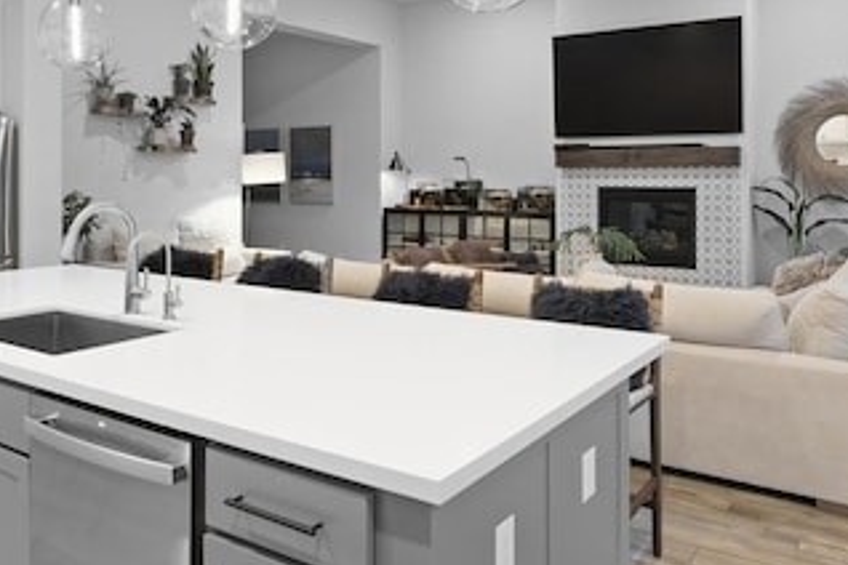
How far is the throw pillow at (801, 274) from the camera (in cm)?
469.5
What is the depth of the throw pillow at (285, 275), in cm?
372.9
